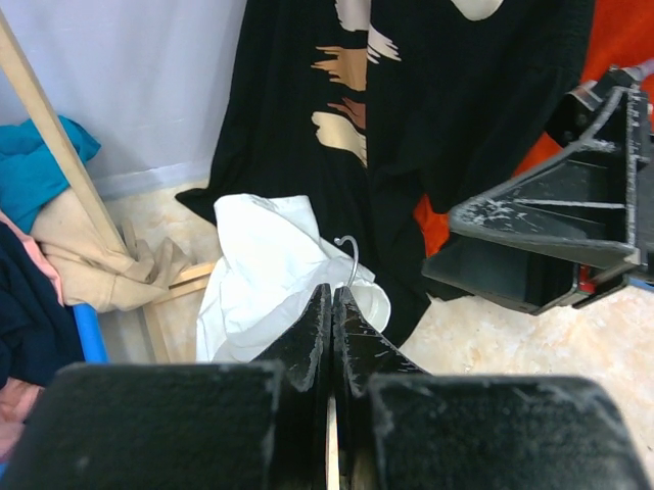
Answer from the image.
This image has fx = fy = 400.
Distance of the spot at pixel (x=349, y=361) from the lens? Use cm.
8.0 centimetres
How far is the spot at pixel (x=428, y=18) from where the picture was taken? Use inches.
13.7 inches
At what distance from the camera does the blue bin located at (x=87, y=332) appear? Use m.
0.373 metres
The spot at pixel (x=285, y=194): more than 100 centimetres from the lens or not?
no
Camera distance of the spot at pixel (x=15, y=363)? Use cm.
38.5 centimetres
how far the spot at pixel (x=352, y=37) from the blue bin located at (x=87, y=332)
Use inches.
16.1 inches
